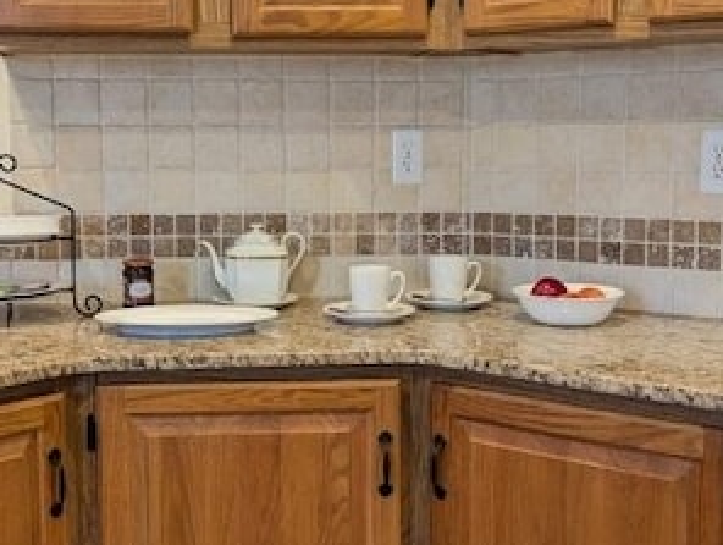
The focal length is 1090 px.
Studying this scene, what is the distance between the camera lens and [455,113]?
8.05ft

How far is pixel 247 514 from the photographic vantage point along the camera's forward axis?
6.09ft

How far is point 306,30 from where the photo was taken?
2.06 m

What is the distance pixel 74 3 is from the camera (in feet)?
6.47

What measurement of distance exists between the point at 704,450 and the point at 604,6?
2.58ft

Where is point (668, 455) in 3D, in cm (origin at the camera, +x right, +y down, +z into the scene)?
(44, 27, 162)

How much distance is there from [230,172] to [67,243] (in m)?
0.38

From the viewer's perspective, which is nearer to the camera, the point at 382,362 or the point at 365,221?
the point at 382,362

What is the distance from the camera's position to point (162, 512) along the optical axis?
6.02 ft

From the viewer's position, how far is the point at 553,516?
1.75m

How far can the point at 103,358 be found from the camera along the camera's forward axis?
178 centimetres

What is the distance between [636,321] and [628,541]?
0.57 meters

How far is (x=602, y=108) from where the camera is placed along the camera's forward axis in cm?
228

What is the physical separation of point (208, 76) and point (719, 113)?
105 centimetres

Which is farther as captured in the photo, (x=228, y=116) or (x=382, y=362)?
(x=228, y=116)

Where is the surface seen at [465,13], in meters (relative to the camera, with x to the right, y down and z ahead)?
(0.20, -0.49, 2.08)

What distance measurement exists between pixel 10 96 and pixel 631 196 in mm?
1309

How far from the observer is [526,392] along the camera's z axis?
1.75m

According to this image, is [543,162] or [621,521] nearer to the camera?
[621,521]

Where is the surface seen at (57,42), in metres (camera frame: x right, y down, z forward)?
(-0.58, -0.43, 2.04)

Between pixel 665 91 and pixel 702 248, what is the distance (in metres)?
0.32
